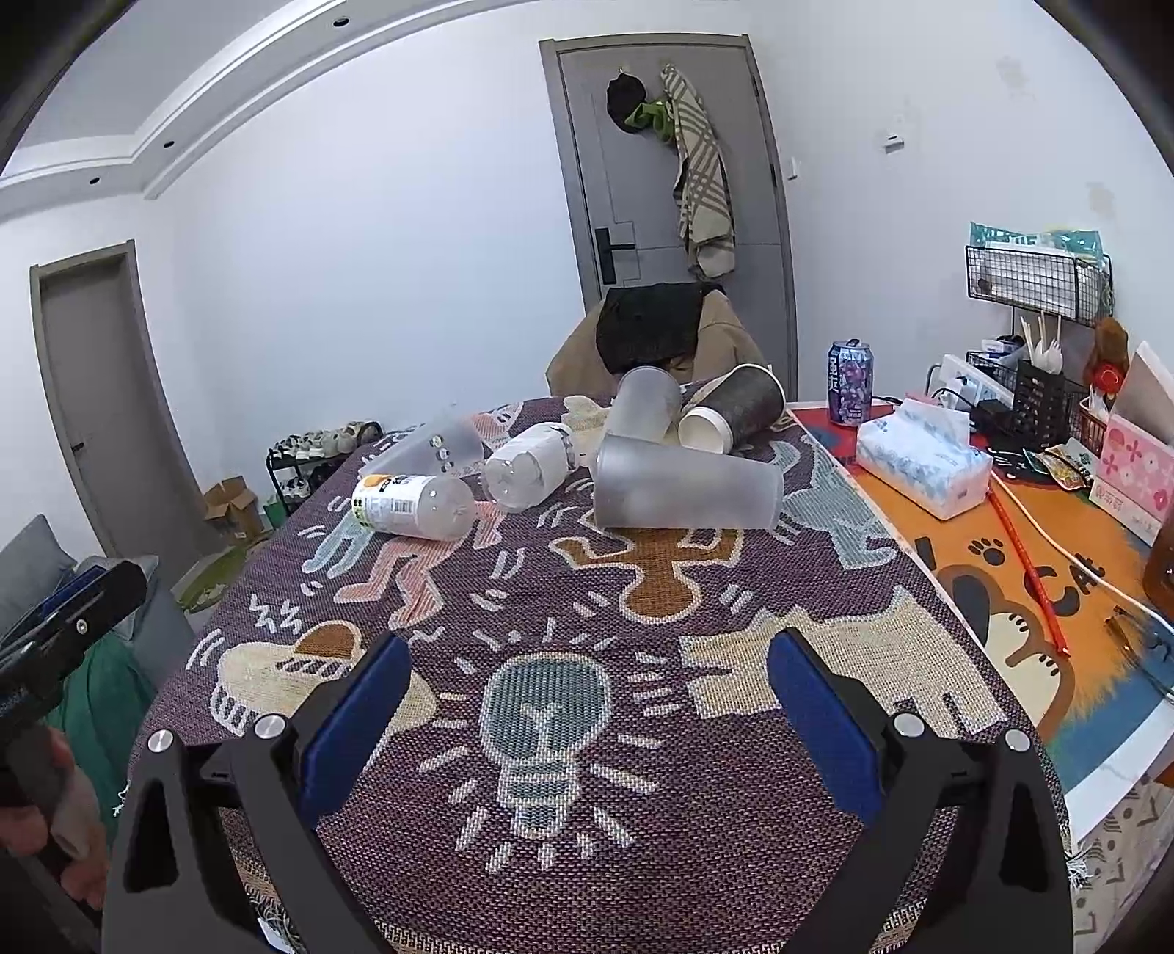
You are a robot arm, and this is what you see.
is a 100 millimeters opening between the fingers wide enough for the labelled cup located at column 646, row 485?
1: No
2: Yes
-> 2
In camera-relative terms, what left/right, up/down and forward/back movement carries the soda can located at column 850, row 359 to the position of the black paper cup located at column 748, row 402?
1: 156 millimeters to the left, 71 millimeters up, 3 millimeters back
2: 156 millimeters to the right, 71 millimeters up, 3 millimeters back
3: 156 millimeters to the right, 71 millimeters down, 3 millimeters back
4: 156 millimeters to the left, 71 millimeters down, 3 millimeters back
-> 4
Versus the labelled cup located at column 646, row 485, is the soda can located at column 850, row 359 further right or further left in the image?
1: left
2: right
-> 2
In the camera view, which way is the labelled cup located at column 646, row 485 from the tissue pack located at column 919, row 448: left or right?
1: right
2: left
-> 2
